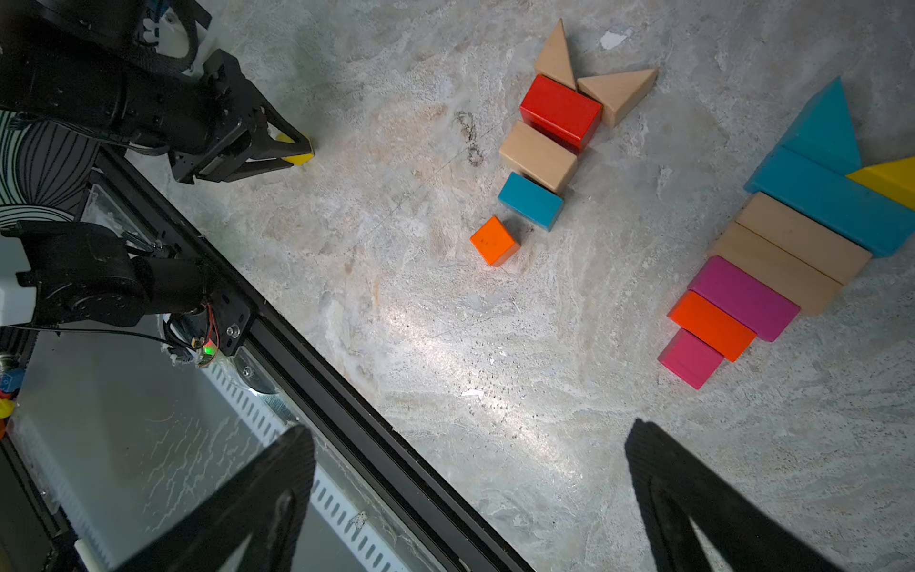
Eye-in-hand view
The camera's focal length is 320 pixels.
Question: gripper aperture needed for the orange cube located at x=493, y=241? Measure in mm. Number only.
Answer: 30

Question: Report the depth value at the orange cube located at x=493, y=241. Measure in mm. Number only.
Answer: 285

